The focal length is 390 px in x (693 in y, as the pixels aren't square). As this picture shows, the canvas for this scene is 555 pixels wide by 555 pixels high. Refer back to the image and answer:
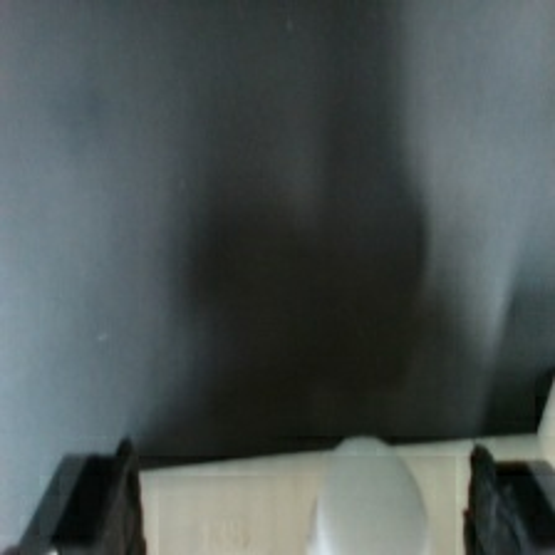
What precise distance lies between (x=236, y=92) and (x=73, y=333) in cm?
5.1

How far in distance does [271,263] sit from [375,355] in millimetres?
32

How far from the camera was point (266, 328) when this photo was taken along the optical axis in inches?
3.76

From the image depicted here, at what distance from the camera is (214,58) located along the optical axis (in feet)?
0.24

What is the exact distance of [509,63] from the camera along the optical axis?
0.258ft

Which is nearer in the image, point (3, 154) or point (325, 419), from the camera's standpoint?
point (3, 154)

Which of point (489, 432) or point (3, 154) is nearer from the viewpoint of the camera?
point (3, 154)

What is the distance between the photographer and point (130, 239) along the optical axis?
0.08 m

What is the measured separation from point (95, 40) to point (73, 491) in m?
0.05

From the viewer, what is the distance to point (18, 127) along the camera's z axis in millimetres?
75

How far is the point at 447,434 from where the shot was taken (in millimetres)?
113

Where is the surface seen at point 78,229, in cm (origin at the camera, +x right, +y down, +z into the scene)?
(-4.3, -0.5, 8.3)

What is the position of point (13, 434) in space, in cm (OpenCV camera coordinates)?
(-6.8, 2.3, 10.0)

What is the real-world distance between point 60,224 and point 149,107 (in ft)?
0.08

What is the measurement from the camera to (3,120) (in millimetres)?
74

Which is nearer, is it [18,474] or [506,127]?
[506,127]

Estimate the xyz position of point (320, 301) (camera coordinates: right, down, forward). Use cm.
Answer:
(1.0, 0.4, 9.4)

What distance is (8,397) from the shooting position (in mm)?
96

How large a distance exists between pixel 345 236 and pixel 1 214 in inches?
2.85

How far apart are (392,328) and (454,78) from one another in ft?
0.12

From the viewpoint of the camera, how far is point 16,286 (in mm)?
86
